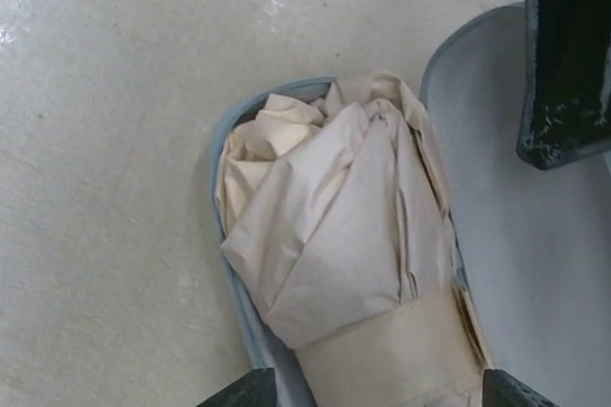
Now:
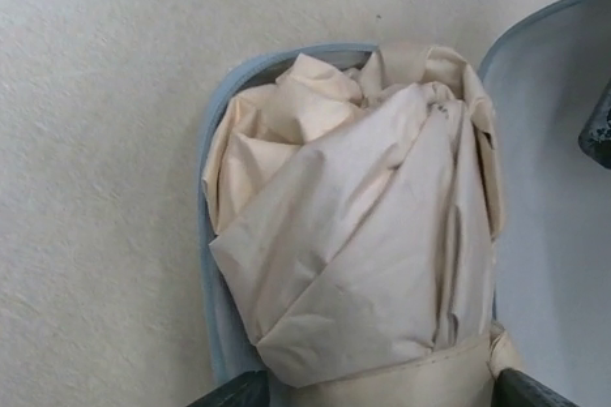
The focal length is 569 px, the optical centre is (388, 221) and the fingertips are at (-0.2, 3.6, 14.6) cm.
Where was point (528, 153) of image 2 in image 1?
[485, 158]
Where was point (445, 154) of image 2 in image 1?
[387, 151]
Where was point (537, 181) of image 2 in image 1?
[496, 183]
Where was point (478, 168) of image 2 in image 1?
[417, 159]
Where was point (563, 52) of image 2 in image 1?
[489, 60]
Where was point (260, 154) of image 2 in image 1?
[247, 172]
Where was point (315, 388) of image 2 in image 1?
[314, 346]
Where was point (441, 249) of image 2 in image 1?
[394, 224]
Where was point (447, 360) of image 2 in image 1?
[412, 310]
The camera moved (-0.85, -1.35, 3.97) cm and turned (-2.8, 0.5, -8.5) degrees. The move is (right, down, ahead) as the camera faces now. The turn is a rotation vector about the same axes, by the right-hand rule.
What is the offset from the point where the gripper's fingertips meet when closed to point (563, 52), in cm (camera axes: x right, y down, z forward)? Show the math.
Match in image 1: (489, 60)
Lens distortion: small
Without the rotation = (489, 60) rotated by (2.8, -0.5, 8.5) degrees = (510, 47)
Shift in x = 510 - 563 = -53 px
Pixels from centre = 510 - 388 = 122 px
Depth = (focal length × move right - pixels from centre × move ahead) / shift = (569 × (-0.85) - 122 × 3.97) / (-53) = (-483.65 - 484.34) / (-53) = -967.99 / (-53) = 18.3 cm
Right of the camera = (x - centre x) × depth / focal length = (563 - 388) × 18.3 / 569 = 5.6 cm
Down from the camera = (y - centre y) × depth / focal length = (52 - 221) × 18.3 / 569 = -5.4 cm
Offset = (right, down, depth) - fingertips = (5.6, -5.4, 18.3) - (-0.2, 3.6, 14.6) = (5.8, -9.0, 3.7) cm
If I closed now, would that point be between the fingertips? no
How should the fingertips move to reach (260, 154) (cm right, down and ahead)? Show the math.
Match in image 1: (247, 172)
Lens distortion: small
Without the rotation = (247, 172) rotated by (2.8, -0.5, 8.5) degrees = (252, 123)
Shift in y = 123 - 154 = -31 px
Pixels from centre = 123 - 221 = -98 px
Depth = (focal length × move down - pixels from centre × move ahead) / shift = (569 × (-1.35) - (-98) × 3.97) / (-31) = (-768.15 - (-389.06)) / (-31) = -379.09 / (-31) = 12.2 cm
Right of the camera = (x - centre x) × depth / focal length = (260 - 388) × 12.2 / 569 = -2.7 cm
Down from the camera = (y - centre y) × depth / focal length = (154 - 221) × 12.2 / 569 = -1.4 cm
Offset = (right, down, depth) - fingertips = (-2.7, -1.4, 12.2) - (-0.2, 3.6, 14.6) = (-2.5, -5.0, -2.4) cm
If I closed now, would that point be between the fingertips? no
